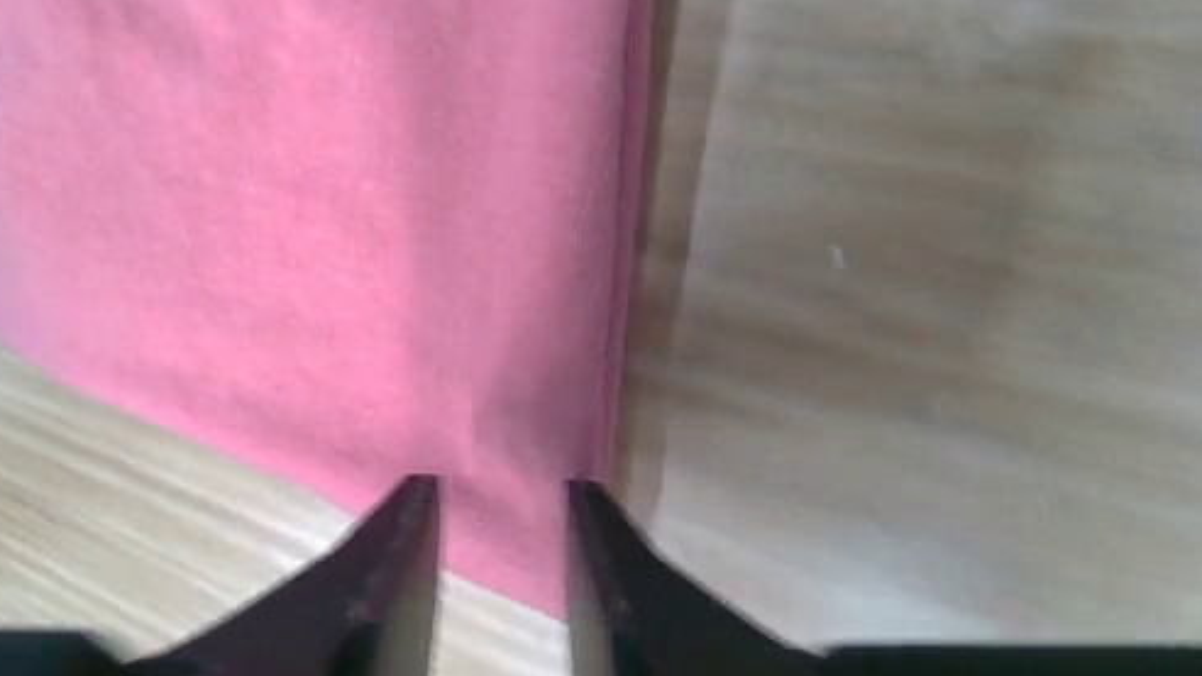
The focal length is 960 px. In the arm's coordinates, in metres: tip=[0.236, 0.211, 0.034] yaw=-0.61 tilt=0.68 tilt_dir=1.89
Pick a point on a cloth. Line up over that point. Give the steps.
Cloth: at (218, 115)
Where the gripper would land: (551, 452)
Offset right in the picture ~ -0.066 m
Offset up in the picture ~ 0.049 m
Picture right, in the arm's axes = (cos(yaw), sin(yaw)) = (cos(-0.61), sin(-0.61)) = (0.820, -0.573)
Picture up, in the arm's axes = (-sin(yaw), cos(yaw)) = (0.573, 0.820)
Move = offset right * picture right + offset up * picture up = -0.066 * (0.820, -0.573) + 0.049 * (0.573, 0.820) = (-0.026, 0.078) m
New position = tip + move = (0.236, 0.211) + (-0.026, 0.078) = (0.210, 0.289) m
Distance to move = sqrt((-0.026)**2 + 0.078**2) = 0.082 m
Lined up already (within 0.02 m)? 0.082 >= 0.02, so no
